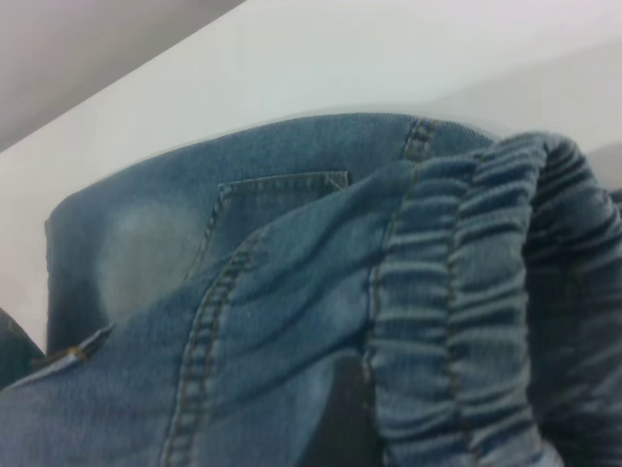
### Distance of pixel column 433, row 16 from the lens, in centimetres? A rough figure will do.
30 cm

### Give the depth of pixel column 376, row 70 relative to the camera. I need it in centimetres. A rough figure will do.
32 cm

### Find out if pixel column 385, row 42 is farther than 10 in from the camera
yes

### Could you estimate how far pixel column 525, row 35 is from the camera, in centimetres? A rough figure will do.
27 cm

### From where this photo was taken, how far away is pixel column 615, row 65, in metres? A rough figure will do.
0.24 m

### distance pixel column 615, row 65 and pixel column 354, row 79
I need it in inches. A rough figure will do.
5 in

